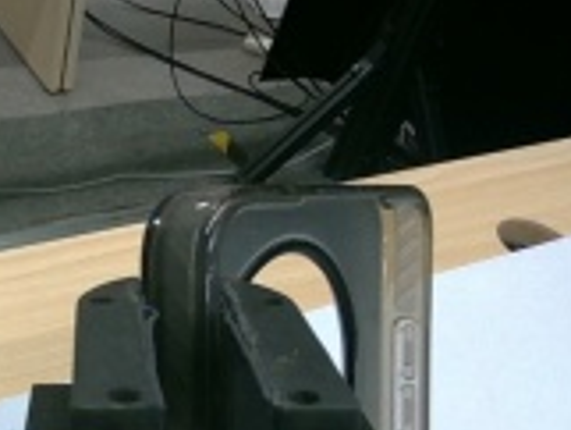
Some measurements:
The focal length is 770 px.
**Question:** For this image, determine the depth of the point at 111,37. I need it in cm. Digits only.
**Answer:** 199.1

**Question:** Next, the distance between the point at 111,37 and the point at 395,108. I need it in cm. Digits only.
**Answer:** 82.1

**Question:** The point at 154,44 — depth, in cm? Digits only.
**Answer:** 201.1

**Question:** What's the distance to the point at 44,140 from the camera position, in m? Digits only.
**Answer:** 1.547

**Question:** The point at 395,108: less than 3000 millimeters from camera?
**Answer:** yep

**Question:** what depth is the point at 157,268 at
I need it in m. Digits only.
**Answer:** 0.111

